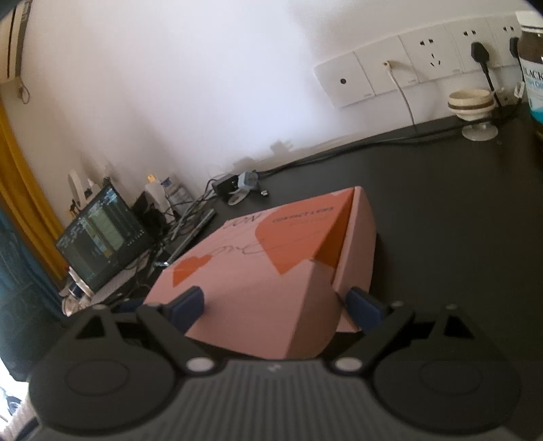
What's the z-distance of the spot at pixel 108,197 from the camera? Report lengths in mm. Tell me briefly.
Approximately 646 mm.

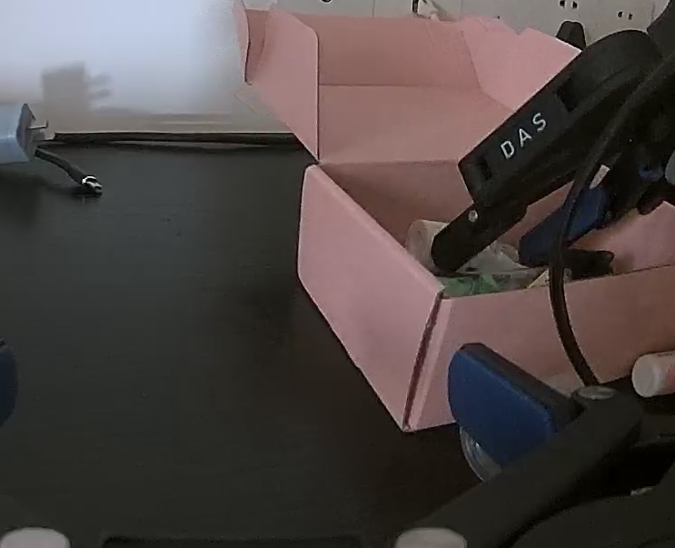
What's the z-distance of the spot at pixel 271,244 from the camera? Report lengths in mm. Tell me briefly.
Approximately 362 mm.

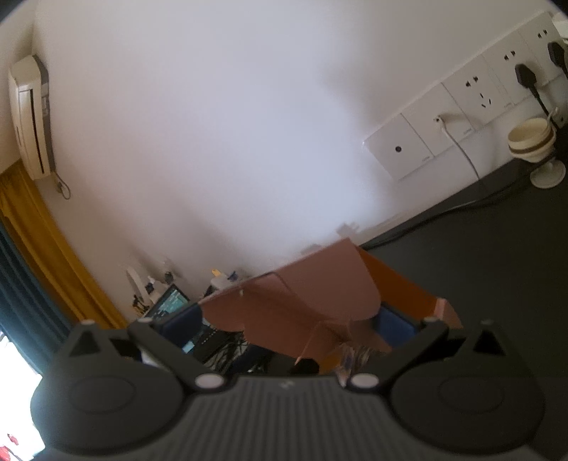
What's the z-distance of the spot at pixel 387,365 from the camera? Report lengths in mm. Tell me briefly.
Approximately 62 mm.

